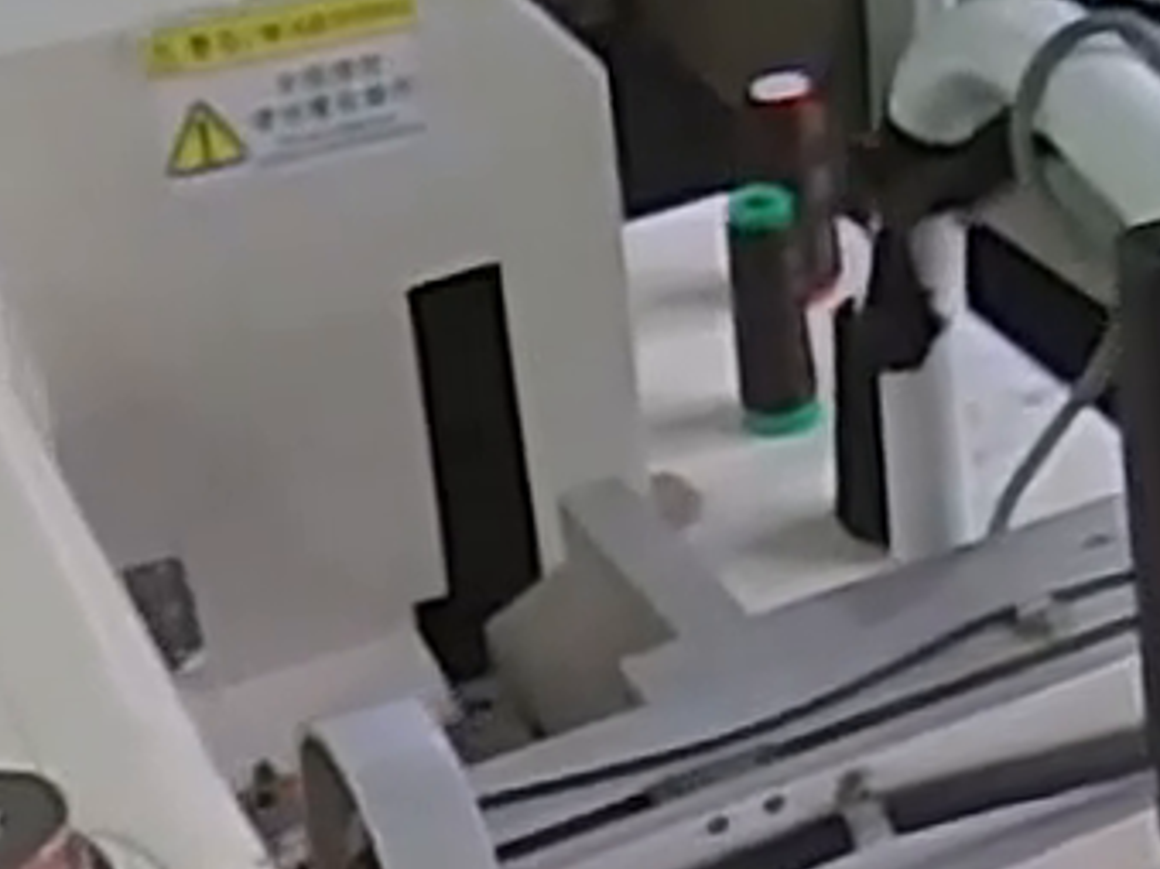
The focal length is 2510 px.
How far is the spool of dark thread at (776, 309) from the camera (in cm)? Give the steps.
Endpoints: (759, 182), (781, 435)
Actual size ~ 11.7 cm
Apparent size = sqrt((781 - 759)**2 + (435 - 182)**2) = 254 px
Depth = focal length * actual size / apparent size = 2510 * 11.7 / 254 = 115.6 cm
